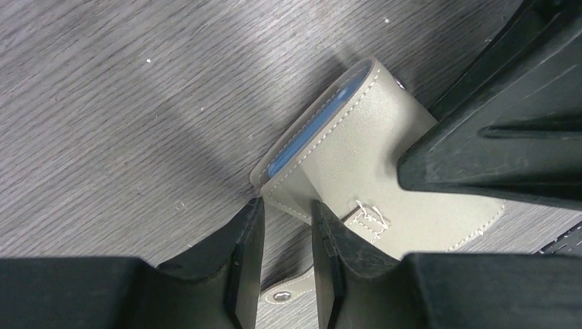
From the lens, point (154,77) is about 12.1 cm away.
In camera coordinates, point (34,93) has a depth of 11.2 cm.
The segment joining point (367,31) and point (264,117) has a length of 5.8 cm.
